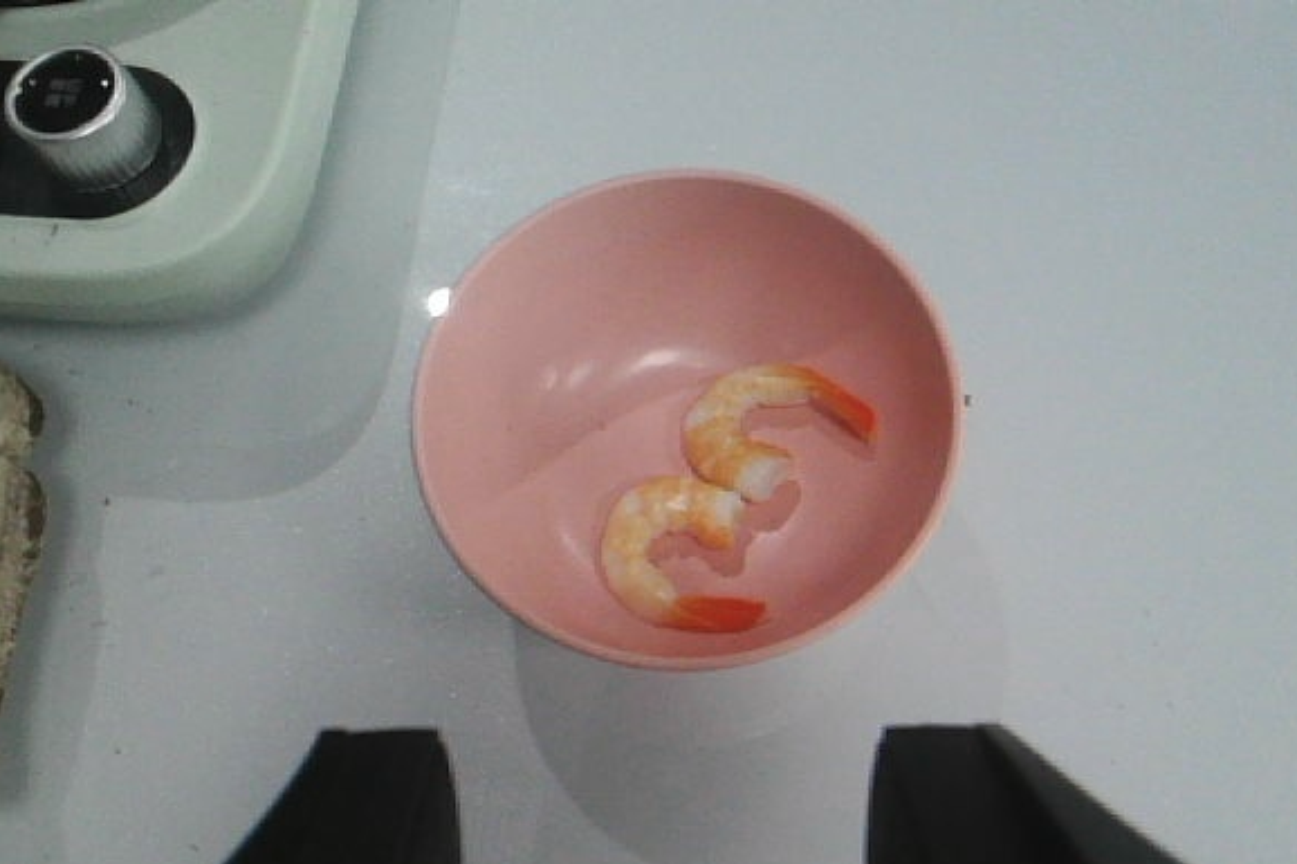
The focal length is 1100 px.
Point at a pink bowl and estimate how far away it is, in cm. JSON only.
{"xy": [647, 286], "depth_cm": 32.0}
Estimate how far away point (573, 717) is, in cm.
30.9
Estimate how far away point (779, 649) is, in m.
0.251
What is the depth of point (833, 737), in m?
0.304
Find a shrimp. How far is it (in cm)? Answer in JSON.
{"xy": [676, 503], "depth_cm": 31.3}
